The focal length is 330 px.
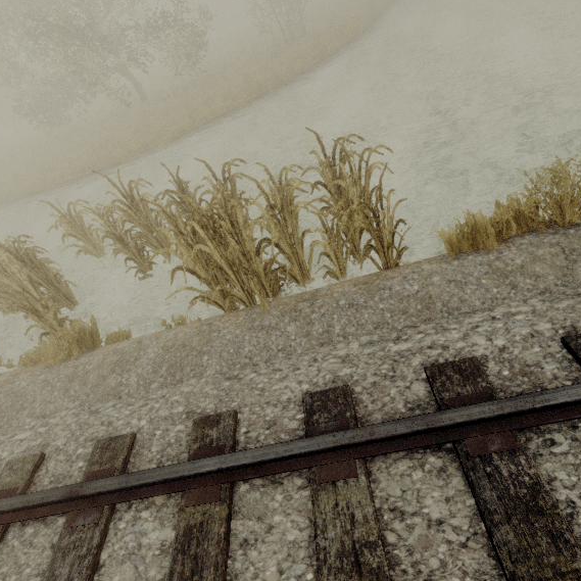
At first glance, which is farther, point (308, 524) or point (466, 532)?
point (308, 524)

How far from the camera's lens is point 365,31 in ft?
59.6

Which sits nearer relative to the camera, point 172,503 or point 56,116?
point 172,503

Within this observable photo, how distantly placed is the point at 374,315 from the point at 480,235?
5.01 feet

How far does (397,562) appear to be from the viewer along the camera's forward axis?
1.84 meters

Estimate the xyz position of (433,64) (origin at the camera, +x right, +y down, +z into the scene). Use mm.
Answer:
(4755, -7493, 10682)

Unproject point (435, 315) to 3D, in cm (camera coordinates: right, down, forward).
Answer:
(138, 23, 307)

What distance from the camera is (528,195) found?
3.50m

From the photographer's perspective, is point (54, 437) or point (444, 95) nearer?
point (54, 437)

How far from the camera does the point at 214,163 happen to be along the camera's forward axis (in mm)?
10505

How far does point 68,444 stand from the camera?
126 inches

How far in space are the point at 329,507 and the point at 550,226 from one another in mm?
3668

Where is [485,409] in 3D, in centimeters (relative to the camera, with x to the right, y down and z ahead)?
(121, 74, 201)

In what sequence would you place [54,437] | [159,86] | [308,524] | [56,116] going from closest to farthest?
1. [308,524]
2. [54,437]
3. [56,116]
4. [159,86]

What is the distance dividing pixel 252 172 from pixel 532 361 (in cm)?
825

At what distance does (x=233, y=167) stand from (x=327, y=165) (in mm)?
5442

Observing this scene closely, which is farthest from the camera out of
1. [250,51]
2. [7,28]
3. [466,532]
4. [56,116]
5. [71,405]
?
[250,51]

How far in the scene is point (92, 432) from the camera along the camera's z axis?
321 cm

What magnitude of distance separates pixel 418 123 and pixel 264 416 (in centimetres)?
811

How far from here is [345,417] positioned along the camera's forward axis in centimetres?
245

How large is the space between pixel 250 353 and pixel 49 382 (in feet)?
9.05

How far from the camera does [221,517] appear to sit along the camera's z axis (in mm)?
2248

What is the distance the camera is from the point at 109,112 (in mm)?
21931
